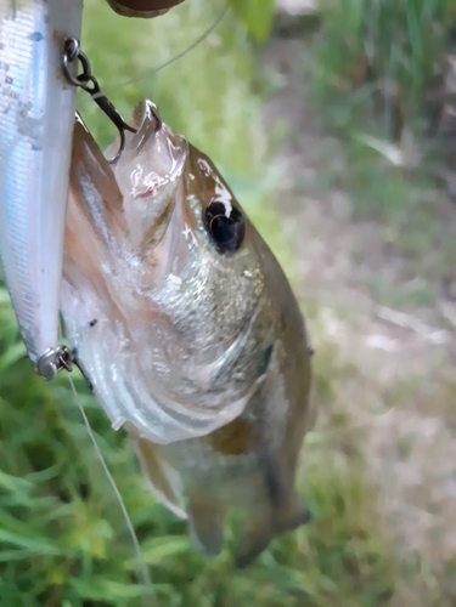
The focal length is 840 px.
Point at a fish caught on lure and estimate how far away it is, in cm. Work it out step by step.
Position in the image: (186, 330)
Edge pixels: (135, 112), (259, 549)
Size in pixels = √((259 − 135)² + (549 − 112)²) = 454 px
Physical size ≈ 13.5 cm
Depth = focal length × physical size / size in pixels = 840 × 13.5 / 454 = 25.0 cm
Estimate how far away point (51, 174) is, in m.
0.182
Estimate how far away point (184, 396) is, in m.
0.257
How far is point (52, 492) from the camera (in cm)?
34.7
